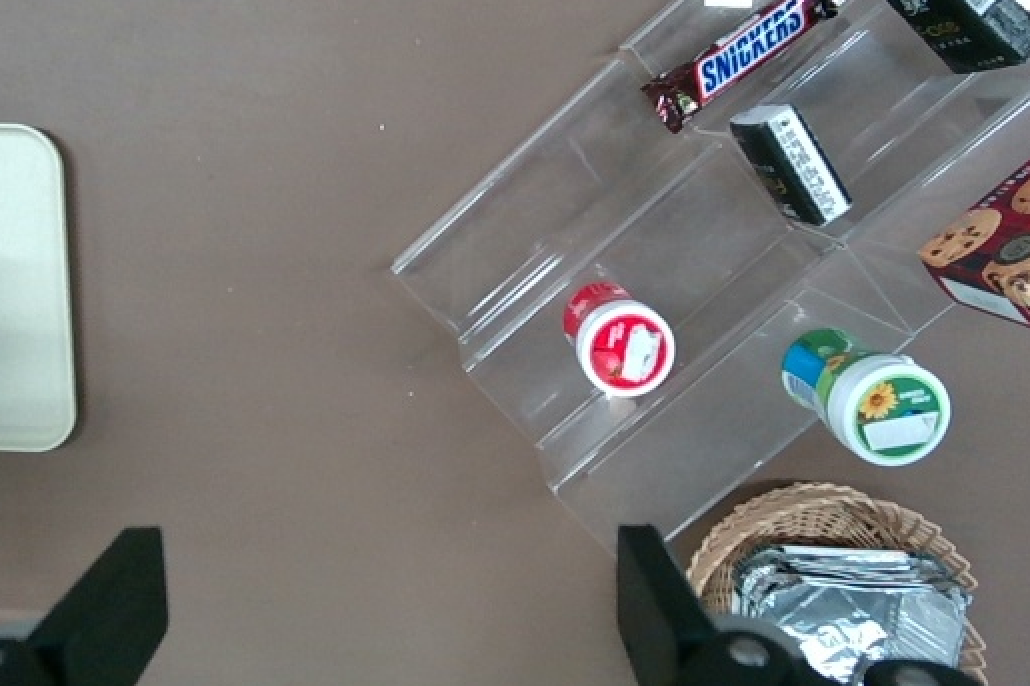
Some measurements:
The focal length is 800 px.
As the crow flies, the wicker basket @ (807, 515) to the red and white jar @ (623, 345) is 31.8 centimeters.
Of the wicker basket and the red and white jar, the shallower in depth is the red and white jar.
